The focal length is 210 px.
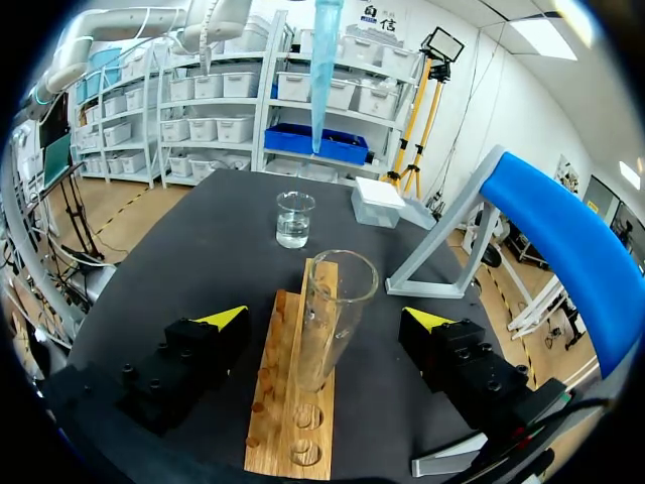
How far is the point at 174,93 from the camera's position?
1.30 metres

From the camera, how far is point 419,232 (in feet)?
1.66

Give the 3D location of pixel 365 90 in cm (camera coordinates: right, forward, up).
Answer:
(28.5, 129.7, 107.7)

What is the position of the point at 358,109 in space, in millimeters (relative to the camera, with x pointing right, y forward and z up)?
(251, 1482, 1009)

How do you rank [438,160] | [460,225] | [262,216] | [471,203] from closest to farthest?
[471,203] → [262,216] → [438,160] → [460,225]

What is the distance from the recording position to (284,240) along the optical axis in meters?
0.37

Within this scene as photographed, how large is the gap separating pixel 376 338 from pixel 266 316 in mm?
150

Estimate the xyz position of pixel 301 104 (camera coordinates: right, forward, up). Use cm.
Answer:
(-19.2, 140.6, 100.5)

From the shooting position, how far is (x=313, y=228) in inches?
17.25

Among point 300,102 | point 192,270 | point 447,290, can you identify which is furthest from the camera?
point 300,102

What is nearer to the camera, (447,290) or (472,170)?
(447,290)

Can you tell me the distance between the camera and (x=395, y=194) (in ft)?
1.65

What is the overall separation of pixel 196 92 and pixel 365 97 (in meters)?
1.51

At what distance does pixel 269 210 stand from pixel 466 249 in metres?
2.21

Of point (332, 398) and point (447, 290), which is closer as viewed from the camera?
point (332, 398)

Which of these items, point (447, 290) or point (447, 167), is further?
point (447, 167)

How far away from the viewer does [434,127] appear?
6.277 feet

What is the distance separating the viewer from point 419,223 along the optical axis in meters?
0.50

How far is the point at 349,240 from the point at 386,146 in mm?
1920

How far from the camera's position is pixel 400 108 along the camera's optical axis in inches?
66.38

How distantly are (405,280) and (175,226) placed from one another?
0.45 m

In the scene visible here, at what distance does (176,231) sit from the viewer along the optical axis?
1.135ft

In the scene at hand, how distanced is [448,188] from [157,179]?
3.69m
